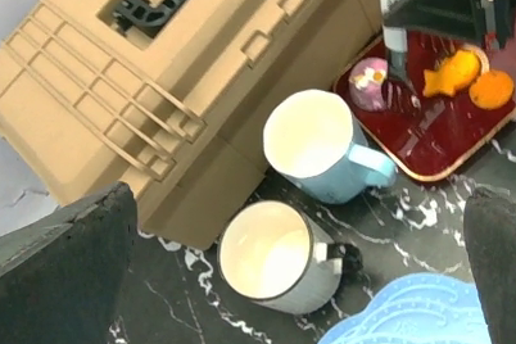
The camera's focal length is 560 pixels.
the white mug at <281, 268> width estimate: 0.081 metres
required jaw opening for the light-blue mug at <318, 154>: 0.075 metres
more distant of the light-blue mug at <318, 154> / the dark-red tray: the dark-red tray
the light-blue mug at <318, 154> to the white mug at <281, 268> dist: 0.100 metres
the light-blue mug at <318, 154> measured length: 0.112 metres
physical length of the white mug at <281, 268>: 0.115 metres
